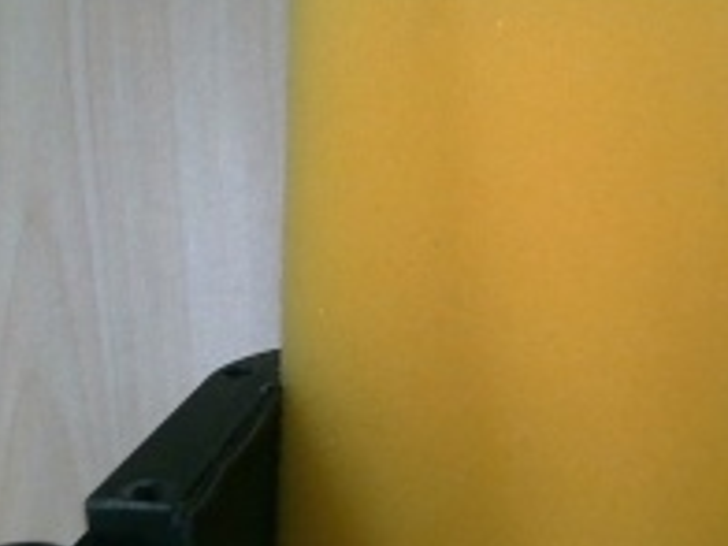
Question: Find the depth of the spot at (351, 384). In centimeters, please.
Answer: 7.5 centimeters.

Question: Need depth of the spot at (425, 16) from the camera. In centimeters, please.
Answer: 8.2 centimeters.

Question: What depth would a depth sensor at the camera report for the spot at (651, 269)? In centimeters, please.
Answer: 7.1 centimeters.

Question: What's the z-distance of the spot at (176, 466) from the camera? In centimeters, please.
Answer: 6.7 centimeters.

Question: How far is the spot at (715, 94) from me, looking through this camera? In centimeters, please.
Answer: 7.4 centimeters.

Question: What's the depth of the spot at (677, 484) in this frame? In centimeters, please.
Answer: 6.6 centimeters.

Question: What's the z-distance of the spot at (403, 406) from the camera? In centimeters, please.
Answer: 7.3 centimeters.

